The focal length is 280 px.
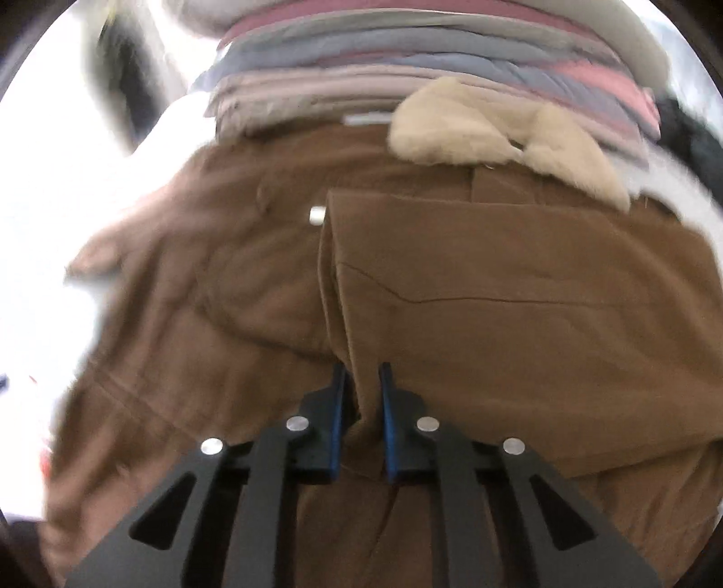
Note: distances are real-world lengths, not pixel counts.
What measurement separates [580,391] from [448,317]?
8.7 centimetres

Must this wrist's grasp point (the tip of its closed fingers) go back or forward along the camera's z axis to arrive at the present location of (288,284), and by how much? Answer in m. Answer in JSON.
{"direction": "forward", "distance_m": 0.044}

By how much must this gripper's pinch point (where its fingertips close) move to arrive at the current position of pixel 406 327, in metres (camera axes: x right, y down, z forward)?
(0.020, -0.025, 0.000)

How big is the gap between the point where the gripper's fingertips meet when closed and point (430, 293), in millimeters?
54

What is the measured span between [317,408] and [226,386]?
0.293 feet

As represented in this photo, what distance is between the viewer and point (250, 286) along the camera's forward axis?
176 mm

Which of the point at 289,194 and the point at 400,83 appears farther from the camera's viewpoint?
the point at 400,83

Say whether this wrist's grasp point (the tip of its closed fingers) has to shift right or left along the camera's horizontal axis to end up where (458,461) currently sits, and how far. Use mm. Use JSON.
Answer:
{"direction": "right", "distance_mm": 23}

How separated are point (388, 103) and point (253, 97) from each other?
0.725 feet

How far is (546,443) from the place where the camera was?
97mm

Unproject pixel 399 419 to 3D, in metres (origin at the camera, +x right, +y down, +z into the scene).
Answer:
(0.011, 0.035, 0.078)

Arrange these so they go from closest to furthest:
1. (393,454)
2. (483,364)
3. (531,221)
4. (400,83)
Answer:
(393,454) < (483,364) < (531,221) < (400,83)

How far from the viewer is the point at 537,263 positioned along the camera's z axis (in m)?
0.146

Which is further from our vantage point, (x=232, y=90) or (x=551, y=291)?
(x=232, y=90)

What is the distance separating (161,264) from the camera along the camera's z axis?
0.653 ft

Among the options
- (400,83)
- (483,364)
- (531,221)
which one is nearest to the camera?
(483,364)

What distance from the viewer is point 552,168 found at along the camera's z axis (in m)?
0.198

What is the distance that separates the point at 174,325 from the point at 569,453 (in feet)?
0.840

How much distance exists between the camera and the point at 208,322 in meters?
0.167

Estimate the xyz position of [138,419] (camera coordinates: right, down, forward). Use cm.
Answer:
(-15.0, 7.9, 12.9)

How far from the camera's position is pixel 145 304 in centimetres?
17.9

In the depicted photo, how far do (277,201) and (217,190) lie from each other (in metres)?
0.078

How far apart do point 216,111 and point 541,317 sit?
0.534 metres

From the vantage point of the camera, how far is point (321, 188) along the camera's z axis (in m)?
0.221

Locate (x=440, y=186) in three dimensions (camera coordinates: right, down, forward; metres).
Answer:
(0.064, -0.095, 0.208)

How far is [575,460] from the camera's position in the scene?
0.292 feet

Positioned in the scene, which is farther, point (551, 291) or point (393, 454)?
point (551, 291)
